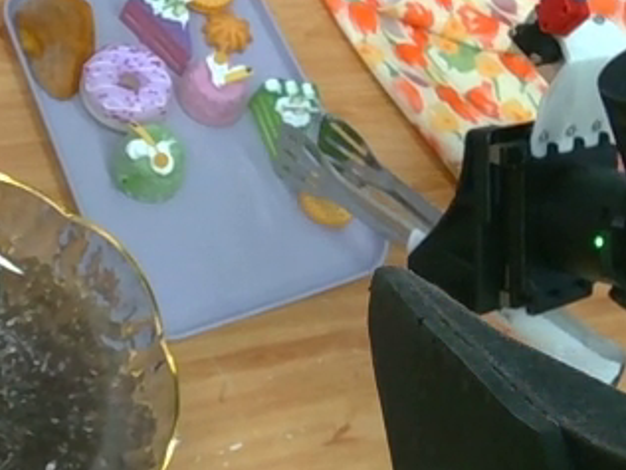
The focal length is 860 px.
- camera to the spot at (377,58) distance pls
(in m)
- 0.750 metres
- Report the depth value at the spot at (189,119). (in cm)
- 65.1 centimetres
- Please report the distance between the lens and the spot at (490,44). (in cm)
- 80.6 centimetres
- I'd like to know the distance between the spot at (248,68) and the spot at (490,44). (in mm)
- 263 millimetres
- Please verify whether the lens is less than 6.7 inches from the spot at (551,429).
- yes
